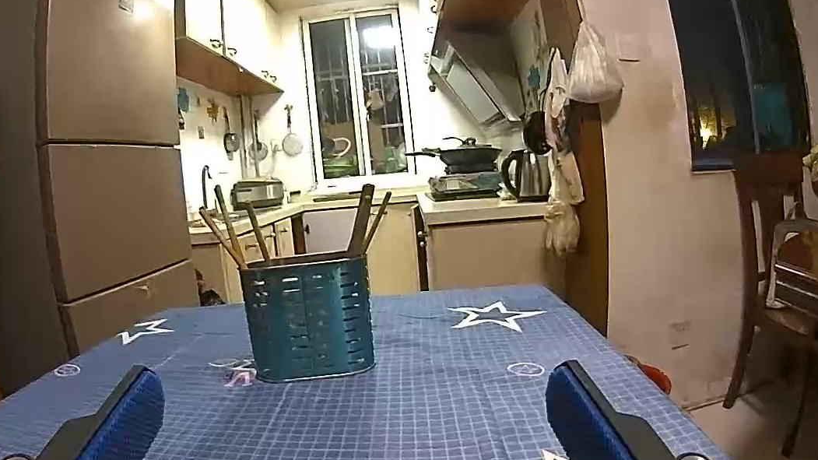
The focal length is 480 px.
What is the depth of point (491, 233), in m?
1.69
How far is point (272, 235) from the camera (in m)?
2.50
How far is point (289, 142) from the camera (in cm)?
362.7
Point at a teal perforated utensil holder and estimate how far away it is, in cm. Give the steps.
Position in the image: (309, 318)
Edges: (248, 323), (370, 310)
Span in the image = √((370 - 248)² + (323 - 310)²) = 123 px
Physical span ≈ 14.3 cm
Depth = focal length × physical span / span in the image = 480 × 14.3 / 123 = 55.8 cm
